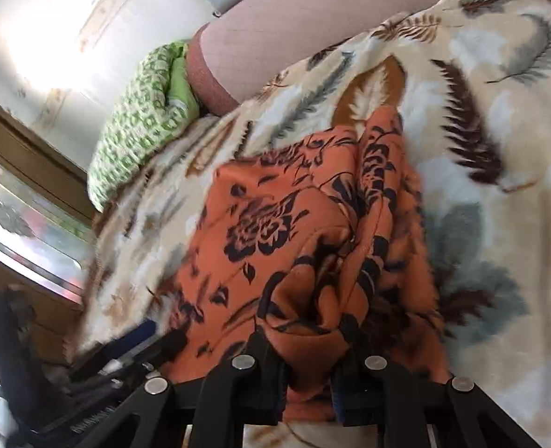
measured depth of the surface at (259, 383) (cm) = 7.1
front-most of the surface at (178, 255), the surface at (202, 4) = surface at (178, 255)
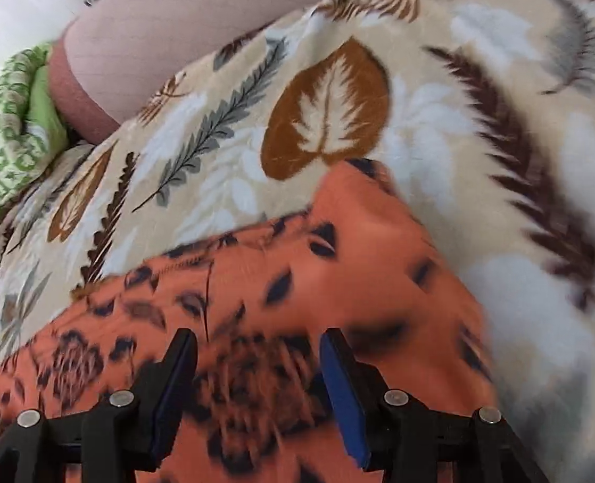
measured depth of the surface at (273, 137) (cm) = 25.4
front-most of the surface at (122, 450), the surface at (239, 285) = surface at (122, 450)
